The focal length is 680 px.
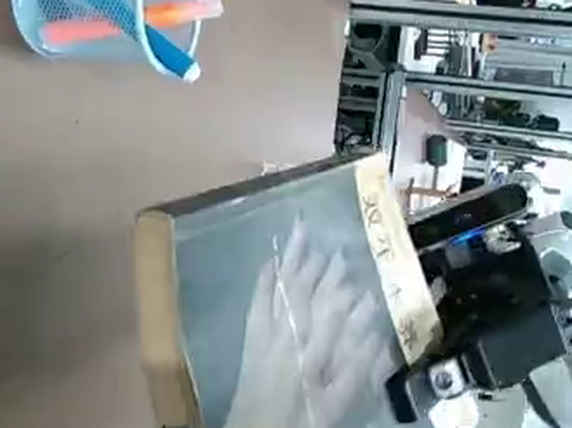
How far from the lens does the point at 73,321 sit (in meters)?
0.60

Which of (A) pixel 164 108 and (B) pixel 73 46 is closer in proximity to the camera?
(B) pixel 73 46

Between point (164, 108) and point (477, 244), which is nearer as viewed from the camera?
point (477, 244)

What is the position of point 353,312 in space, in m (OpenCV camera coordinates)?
(0.028, 0.040, 0.273)

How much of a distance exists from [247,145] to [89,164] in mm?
337

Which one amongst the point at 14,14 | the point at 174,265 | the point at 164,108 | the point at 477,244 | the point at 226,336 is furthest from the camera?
the point at 164,108

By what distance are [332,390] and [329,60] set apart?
1.01 meters

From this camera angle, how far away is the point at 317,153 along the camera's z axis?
1.21 meters

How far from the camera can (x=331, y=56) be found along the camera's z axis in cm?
120.9

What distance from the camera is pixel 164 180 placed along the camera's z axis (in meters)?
0.71

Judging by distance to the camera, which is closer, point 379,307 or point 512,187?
point 379,307

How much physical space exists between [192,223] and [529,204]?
261 mm

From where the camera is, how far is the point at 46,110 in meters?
0.53

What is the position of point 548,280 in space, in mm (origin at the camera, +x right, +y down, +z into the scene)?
(146, 37, 361)

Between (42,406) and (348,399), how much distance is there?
15.65 inches

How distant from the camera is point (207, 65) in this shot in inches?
30.19

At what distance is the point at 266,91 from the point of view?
944 mm

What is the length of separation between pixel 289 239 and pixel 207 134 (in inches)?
22.63

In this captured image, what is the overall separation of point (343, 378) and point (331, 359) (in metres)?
0.01

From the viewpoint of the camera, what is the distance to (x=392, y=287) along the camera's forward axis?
309mm

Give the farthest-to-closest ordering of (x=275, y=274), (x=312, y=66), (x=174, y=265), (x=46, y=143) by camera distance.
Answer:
(x=312, y=66) → (x=46, y=143) → (x=275, y=274) → (x=174, y=265)

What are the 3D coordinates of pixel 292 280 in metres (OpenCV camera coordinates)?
(0.003, 0.023, 0.231)

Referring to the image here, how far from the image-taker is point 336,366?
25.3 cm
